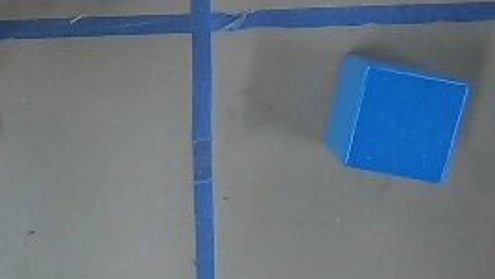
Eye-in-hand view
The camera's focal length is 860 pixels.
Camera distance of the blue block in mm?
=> 396 mm
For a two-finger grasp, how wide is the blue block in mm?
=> 61 mm
